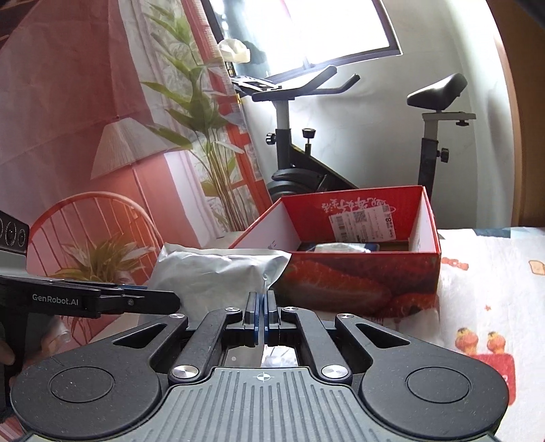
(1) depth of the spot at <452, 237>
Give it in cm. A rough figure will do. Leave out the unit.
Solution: 43
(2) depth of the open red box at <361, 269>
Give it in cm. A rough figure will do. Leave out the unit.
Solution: 28
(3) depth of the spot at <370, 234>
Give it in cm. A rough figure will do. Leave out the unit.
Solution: 49
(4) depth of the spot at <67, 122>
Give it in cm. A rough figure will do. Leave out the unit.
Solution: 42
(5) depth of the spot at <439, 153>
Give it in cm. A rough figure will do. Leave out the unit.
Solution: 68
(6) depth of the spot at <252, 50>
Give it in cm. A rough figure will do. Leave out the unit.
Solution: 125
